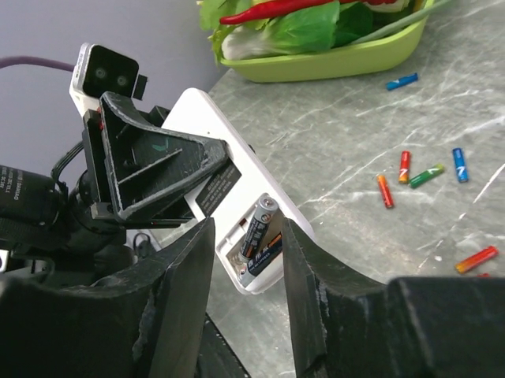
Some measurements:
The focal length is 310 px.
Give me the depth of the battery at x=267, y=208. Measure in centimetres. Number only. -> 15.1
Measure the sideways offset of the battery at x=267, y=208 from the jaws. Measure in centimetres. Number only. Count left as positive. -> -1.0
